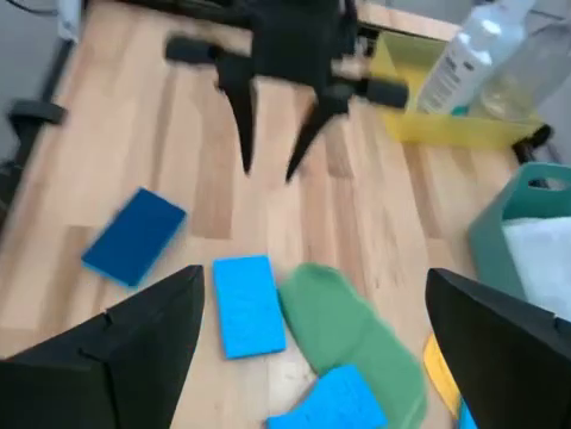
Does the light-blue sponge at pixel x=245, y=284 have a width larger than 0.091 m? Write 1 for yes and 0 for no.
0
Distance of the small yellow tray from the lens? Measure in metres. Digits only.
0.684
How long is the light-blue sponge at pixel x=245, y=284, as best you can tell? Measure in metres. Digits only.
0.103
